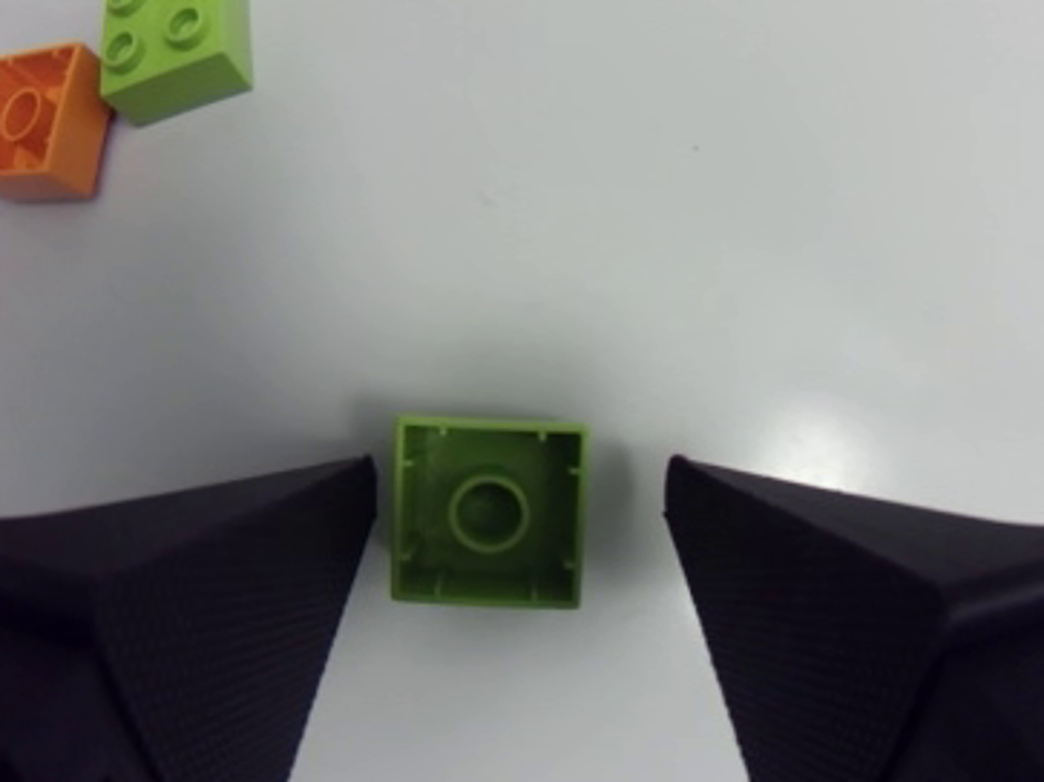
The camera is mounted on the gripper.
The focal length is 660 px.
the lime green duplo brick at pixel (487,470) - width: 31 millimeters
